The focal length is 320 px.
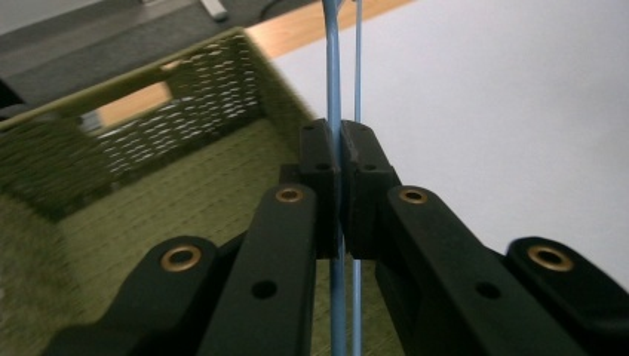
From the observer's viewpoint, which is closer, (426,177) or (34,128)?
(34,128)

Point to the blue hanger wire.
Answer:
[333, 95]

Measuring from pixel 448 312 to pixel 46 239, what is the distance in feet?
1.22

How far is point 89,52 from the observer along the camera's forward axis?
1.42 metres

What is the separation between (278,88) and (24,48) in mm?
1742

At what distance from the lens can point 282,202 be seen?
0.08m

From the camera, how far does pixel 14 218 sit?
0.915 feet

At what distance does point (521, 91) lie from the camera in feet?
1.38

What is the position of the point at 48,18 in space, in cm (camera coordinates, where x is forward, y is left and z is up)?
(150.0, 125.0, 75.0)

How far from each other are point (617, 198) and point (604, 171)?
0.110 feet

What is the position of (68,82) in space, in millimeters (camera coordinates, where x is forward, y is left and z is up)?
(1336, 1028, 402)

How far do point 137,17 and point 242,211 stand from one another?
1.65 m

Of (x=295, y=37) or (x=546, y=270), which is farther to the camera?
(x=295, y=37)

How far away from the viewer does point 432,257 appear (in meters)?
0.06

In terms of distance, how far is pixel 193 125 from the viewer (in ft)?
1.17

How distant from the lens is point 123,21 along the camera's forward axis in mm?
1518

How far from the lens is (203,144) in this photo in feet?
1.21

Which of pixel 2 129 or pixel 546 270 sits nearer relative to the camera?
pixel 546 270
